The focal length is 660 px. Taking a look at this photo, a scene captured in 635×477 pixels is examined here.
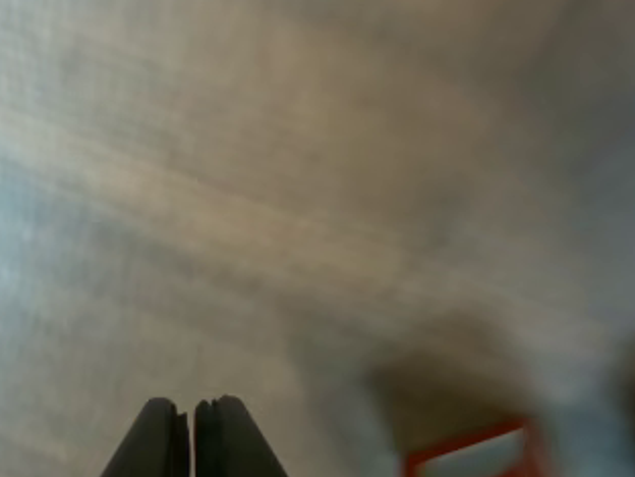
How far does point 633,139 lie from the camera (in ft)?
0.401

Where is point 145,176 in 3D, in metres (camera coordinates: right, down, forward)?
(-0.033, -0.012, 0.125)

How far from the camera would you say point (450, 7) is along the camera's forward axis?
0.366 feet

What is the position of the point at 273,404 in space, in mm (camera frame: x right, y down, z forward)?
(-10, 37, 150)

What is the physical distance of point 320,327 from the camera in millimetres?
140

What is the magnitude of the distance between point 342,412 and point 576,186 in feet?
0.219

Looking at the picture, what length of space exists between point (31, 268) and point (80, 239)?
14 mm

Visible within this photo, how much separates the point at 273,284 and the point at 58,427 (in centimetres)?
6.8

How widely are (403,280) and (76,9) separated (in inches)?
3.16

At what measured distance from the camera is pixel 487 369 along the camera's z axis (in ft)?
0.475

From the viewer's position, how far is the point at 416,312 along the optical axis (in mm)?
138

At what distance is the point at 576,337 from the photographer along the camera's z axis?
14.1cm

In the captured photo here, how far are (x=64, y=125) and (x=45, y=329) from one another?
0.049m

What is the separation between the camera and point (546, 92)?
11.8cm

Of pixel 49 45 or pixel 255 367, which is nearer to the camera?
pixel 49 45

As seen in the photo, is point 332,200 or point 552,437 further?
point 552,437

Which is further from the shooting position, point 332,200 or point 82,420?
point 82,420

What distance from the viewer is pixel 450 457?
0.489 feet

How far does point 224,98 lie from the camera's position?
0.118 metres

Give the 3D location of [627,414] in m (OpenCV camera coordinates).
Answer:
(0.062, 0.036, 0.149)
